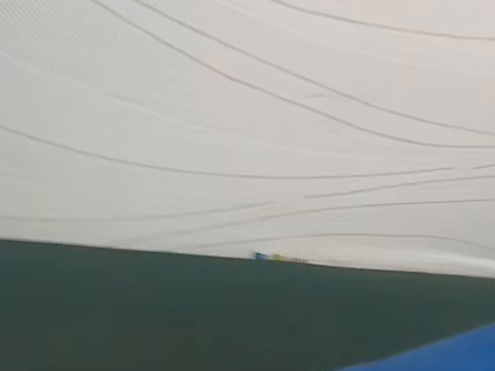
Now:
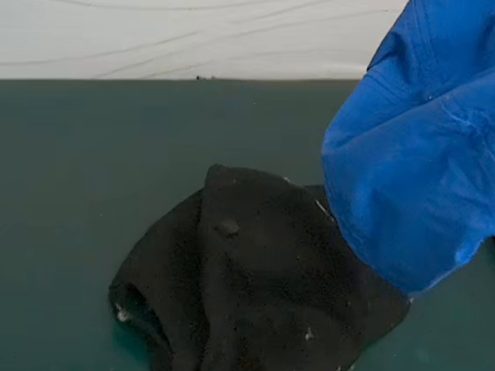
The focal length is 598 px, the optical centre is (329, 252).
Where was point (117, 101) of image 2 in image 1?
[136, 281]
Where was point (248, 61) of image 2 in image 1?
[323, 241]
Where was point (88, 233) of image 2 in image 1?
out of view
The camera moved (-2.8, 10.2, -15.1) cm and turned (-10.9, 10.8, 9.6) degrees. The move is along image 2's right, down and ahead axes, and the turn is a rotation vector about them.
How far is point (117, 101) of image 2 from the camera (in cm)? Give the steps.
In image 1: (136, 281)
Lens distortion: small, but non-square pixels can throw off triangulation
Estimated depth ≈ 56.2 cm
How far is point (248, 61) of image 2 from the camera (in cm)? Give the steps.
In image 1: (323, 241)
Lens distortion: small, but non-square pixels can throw off triangulation
Estimated depth ≈ 69.8 cm
